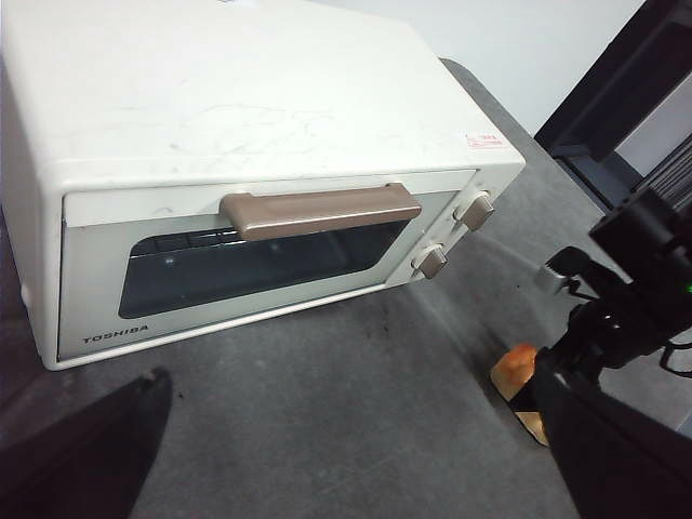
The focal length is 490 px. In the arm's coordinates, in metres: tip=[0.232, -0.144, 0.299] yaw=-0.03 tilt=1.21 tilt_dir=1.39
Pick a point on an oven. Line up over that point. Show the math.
Oven: at (239, 98)
Where the gripper would land: below the image
Offset right in the image ≈ -0.055 m
Offset up in the image ≈ 0.214 m
Image right, in the arm's axes = (cos(yaw), sin(yaw)) = (cos(-0.03), sin(-0.03)) = (1.000, -0.030)
Image up, in the arm's axes = (-sin(yaw), cos(yaw)) = (0.030, 1.000)
Move = offset right · image right + offset up · image up = -0.055 · (1.000, -0.030) + 0.214 · (0.030, 1.000) = (-0.049, 0.216) m
Goal = tip + move = (0.232, -0.144) + (-0.049, 0.216) = (0.183, 0.072) m
Distance to move = √((-0.049)² + 0.216²) = 0.221 m
Lined up to begin with (within 0.02 m)? 0.221 ≥ 0.02, so no
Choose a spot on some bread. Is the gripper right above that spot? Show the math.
Bread: at (517, 374)
Where the gripper would land: below the image
Offset right in the image ≈ 0.275 m
Offset up in the image ≈ 0.218 m
Image right, in the arm's axes = (cos(yaw), sin(yaw)) = (cos(-0.03), sin(-0.03)) = (1.000, -0.030)
Image up, in the arm's axes = (-sin(yaw), cos(yaw)) = (0.030, 1.000)
Move = offset right · image right + offset up · image up = 0.275 · (1.000, -0.030) + 0.218 · (0.030, 1.000) = (0.282, 0.210) m
Goal = tip + move = (0.232, -0.144) + (0.282, 0.210) = (0.514, 0.066) m
Distance to move = √(0.282² + 0.210²) = 0.352 m
Lined up (within 0.02 m)? 0.352 ≥ 0.02, so no
